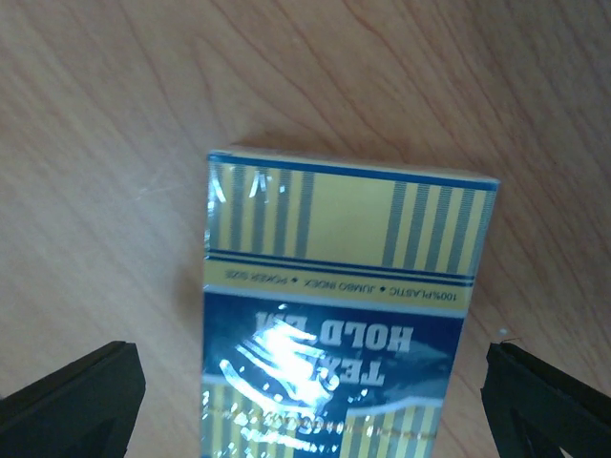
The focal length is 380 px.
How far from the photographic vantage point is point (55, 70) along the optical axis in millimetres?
98

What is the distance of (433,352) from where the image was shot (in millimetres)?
94

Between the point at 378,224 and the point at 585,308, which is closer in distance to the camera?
the point at 378,224

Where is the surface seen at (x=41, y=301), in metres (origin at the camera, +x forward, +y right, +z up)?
(0.117, -0.084, -0.023)

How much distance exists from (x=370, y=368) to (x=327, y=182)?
0.049 m

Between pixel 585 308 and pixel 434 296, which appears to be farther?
pixel 585 308

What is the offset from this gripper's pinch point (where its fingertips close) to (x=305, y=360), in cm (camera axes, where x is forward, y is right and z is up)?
(0.0, -0.1, 0.0)

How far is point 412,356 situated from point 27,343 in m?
0.122

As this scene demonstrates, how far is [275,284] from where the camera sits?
0.296 ft

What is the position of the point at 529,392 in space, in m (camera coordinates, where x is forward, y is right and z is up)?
(0.073, 0.044, -0.032)

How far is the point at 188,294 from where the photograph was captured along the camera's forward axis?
11.4 cm

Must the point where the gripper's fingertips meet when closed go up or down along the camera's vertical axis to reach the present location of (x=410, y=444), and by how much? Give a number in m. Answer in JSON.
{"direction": "down", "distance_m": 0.026}

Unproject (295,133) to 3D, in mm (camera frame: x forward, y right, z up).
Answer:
(100, -3, 25)

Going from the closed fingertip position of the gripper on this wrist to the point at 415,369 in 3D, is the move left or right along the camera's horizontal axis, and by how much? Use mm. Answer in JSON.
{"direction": "right", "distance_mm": 27}

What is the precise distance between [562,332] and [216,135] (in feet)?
0.386

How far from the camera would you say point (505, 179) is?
101 mm

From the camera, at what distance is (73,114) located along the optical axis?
10.1cm

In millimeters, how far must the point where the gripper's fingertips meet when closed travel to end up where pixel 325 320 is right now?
12

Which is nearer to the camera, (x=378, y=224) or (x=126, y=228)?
(x=378, y=224)

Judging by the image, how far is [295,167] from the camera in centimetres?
8.2

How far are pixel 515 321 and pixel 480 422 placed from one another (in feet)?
0.125

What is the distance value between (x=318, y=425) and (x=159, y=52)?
0.108m

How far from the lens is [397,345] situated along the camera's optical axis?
94mm

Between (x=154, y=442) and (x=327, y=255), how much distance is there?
0.329ft

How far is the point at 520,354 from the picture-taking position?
0.081 m
